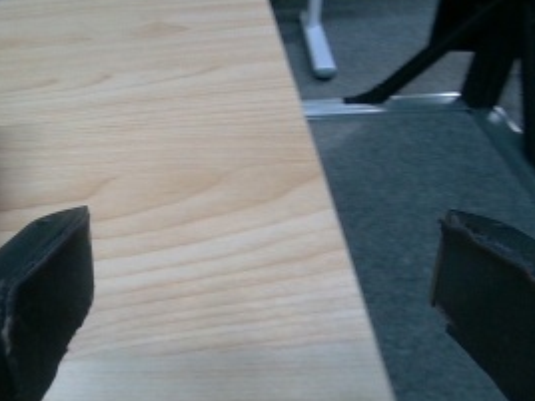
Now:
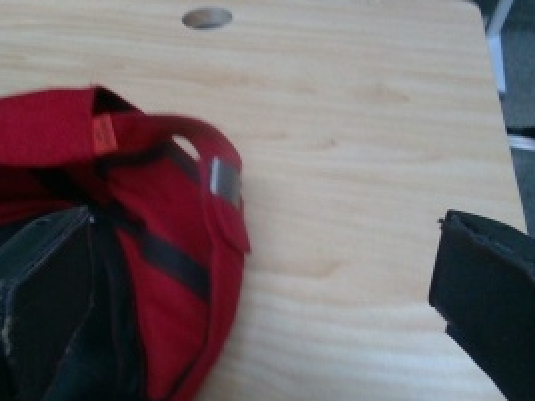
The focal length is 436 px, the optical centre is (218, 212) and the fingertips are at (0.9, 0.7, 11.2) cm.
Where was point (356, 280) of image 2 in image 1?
[126, 192]
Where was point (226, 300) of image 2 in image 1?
out of view
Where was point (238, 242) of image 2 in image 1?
out of view
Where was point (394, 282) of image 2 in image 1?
[169, 184]
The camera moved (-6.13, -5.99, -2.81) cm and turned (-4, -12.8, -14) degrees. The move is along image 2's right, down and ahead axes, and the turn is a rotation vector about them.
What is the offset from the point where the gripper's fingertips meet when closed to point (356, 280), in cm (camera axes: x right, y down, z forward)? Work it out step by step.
Match in image 1: (126, 192)
Lens distortion: small
Corrected for the turn = (126, 192) rotated by (4, 12.8, 14) degrees = (235, 153)
Shift in y = 153 − 280 = -127 px
Pixels from centre = 153 − 212 = -59 px
Depth = (focal length × move down − pixels from centre × move ahead) ÷ shift = (436 × (-5.99) − (-59) × (-2.81)) ÷ (-127) = (-2611.64 − 165.79) ÷ (-127) = -2777.43 ÷ (-127) = 21.9 cm
Right of the camera = (x − centre x) × depth ÷ focal length = (356 − 218) × 21.9 ÷ 436 = 6.9 cm
Down from the camera = (y − centre y) × depth ÷ focal length = (280 − 212) × 21.9 ÷ 436 = 3.4 cm
From the fingertips = (right, down, depth) − fingertips = (6.9, 3.4, 21.9) − (0.9, 0.7, 11.2) = (6.0, 2.7, 10.7) cm
Is that point where the fingertips would close? no
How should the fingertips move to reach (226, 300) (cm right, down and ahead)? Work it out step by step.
Match in image 1: out of view, so can't triangulate
Depth by eye ≈ 18.9 cm
Right of the camera = (x − centre x) × depth ÷ focal length = (226 − 218) × 18.9 ÷ 436 = 0.3 cm
Down from the camera = (y − centre y) × depth ÷ focal length = (300 − 212) × 18.9 ÷ 436 = 3.8 cm
From the fingertips = (right, down, depth) − fingertips = (0.3, 3.8, 18.9) − (0.9, 0.7, 11.2) = (-0.6, 3.1, 7.7) cm
Is that point where the fingertips would close? no
